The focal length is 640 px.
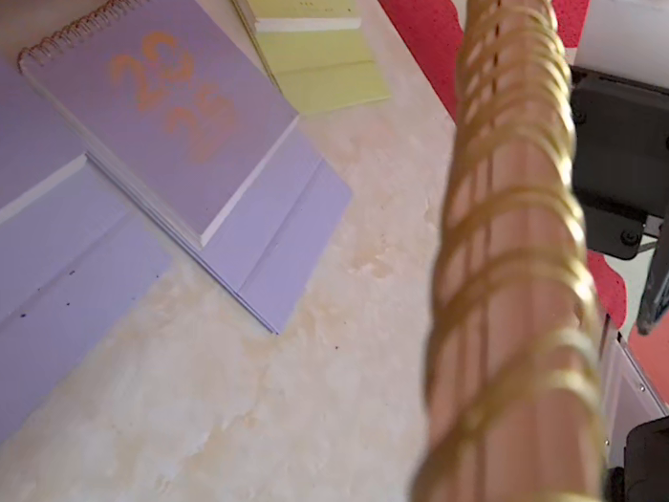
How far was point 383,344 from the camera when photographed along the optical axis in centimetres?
52.1

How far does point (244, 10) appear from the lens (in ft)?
1.78

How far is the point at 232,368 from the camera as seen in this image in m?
0.43

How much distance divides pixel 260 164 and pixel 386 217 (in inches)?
5.31

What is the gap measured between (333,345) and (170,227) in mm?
139

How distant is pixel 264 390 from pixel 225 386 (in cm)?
2.8

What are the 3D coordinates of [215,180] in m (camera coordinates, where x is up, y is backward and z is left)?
(0.048, -0.464, 0.077)

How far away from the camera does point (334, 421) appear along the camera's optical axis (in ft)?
1.52

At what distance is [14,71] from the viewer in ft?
1.32

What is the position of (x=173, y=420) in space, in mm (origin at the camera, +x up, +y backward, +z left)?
(-84, -391, 83)

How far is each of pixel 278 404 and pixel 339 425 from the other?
5.2cm

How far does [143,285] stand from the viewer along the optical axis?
40.8 cm

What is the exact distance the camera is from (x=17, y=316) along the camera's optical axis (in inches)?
14.15

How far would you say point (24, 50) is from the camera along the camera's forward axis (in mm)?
405

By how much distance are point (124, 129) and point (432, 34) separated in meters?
0.46

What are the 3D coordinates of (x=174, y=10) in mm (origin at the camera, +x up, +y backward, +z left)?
(166, -486, 113)

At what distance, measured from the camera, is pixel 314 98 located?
571mm
